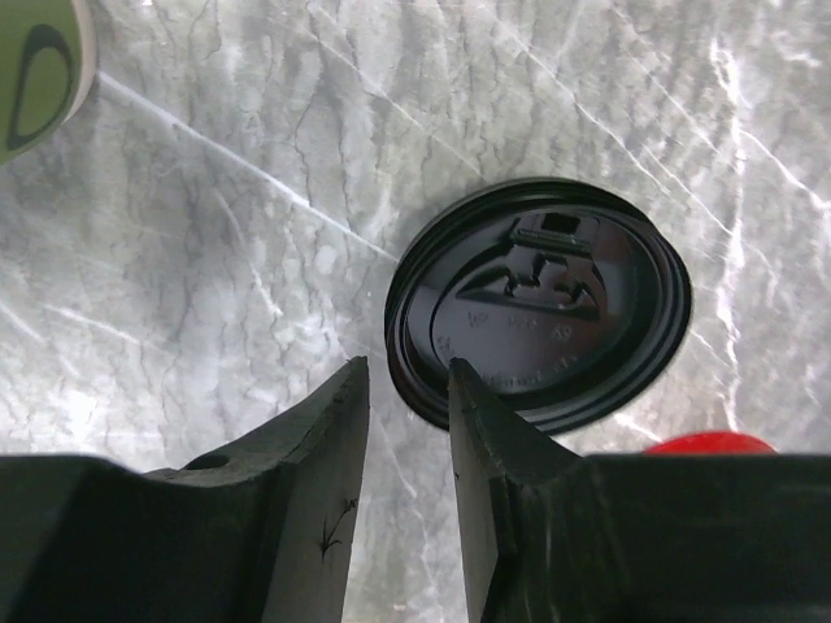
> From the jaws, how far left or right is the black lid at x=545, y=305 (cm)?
right by 4.4
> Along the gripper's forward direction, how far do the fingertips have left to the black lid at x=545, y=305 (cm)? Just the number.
2.5
